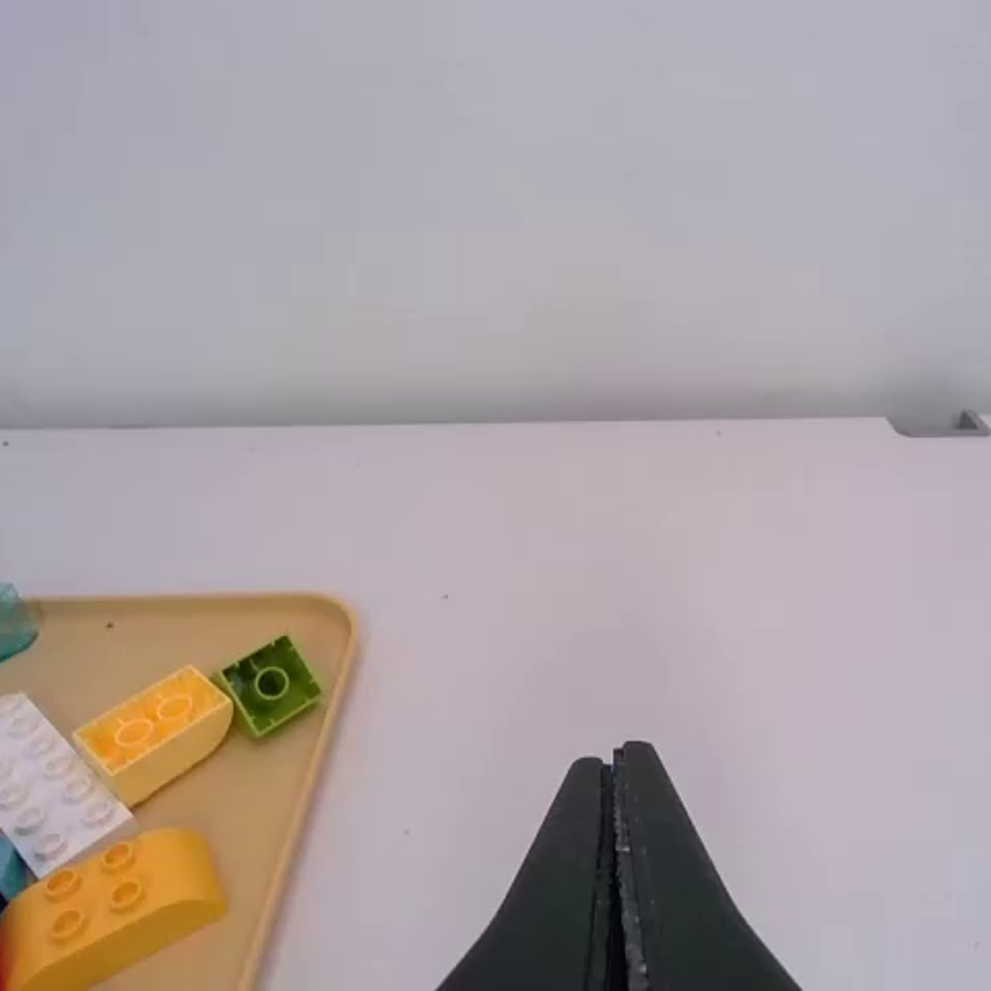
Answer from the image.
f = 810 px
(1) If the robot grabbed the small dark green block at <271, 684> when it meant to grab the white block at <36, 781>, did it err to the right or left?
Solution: right
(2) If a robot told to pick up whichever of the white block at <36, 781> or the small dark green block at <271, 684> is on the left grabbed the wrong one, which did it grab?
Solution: the small dark green block
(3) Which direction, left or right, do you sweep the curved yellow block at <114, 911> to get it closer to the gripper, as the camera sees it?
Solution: right
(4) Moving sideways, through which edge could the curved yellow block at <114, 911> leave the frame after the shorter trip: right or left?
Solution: left
